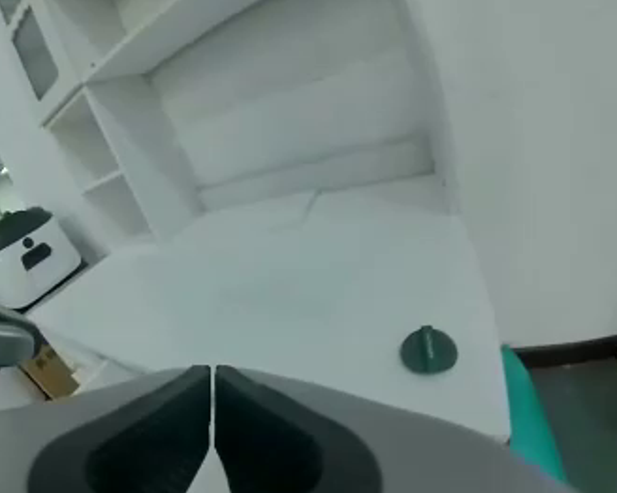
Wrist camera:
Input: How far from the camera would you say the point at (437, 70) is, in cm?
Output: Around 38.4cm
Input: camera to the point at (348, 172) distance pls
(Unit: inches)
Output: Around 28.5in
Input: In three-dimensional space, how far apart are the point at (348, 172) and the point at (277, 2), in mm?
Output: Around 443mm
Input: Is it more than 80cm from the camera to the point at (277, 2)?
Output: Nope
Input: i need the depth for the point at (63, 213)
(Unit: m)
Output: Around 1.184m
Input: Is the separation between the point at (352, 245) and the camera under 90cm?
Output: Yep
